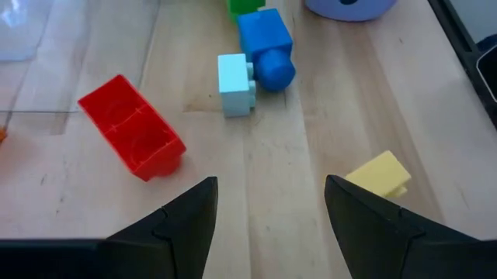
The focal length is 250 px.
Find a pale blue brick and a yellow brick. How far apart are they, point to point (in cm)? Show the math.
Pale blue brick: at (234, 84), depth ≈ 16.2 cm
Yellow brick: at (378, 176), depth ≈ 13.6 cm
Difference in the image plane ≈ 9.7 cm
Depth difference = 16.2 - 13.6 = 2.6 cm
Total distance = √(difference in the image plane² + depth difference²) = √(9.7² + 2.6²) = 10.0 cm
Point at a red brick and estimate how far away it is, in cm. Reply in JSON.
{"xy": [133, 138], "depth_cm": 15.3}
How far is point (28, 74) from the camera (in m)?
0.205
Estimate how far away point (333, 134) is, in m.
0.182
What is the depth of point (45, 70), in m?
0.207
